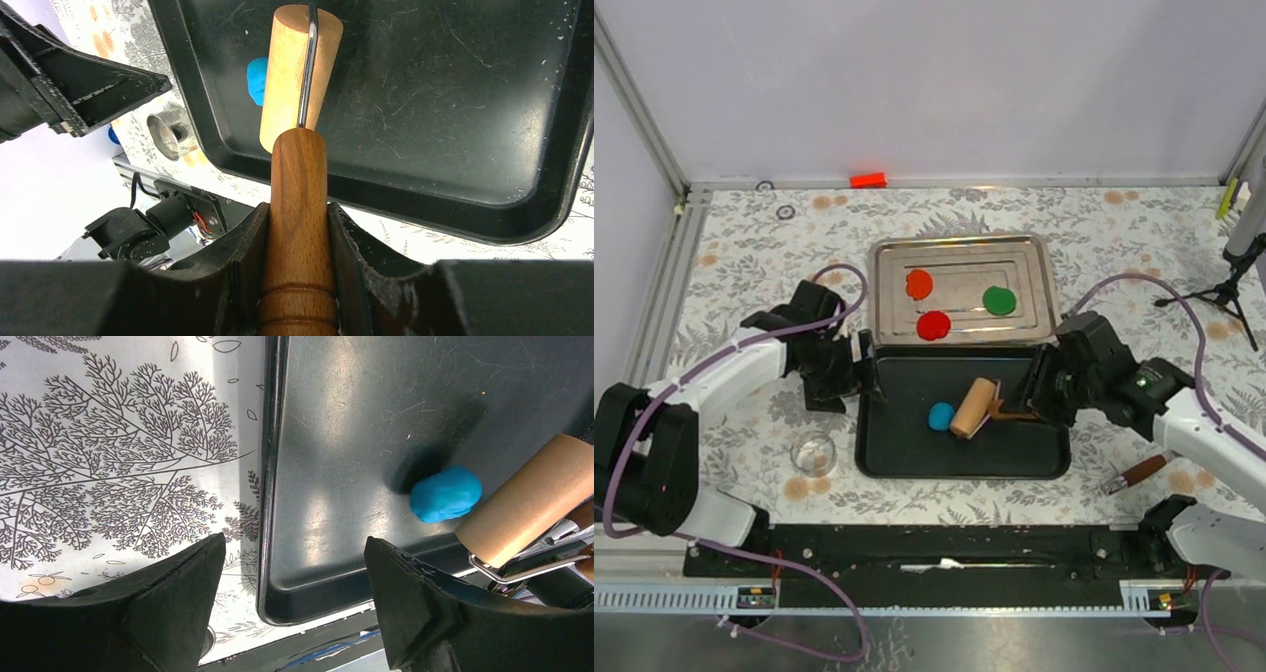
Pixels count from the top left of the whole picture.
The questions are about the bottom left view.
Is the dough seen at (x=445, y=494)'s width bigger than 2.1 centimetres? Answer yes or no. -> Yes
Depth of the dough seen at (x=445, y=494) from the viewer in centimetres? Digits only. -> 20.3
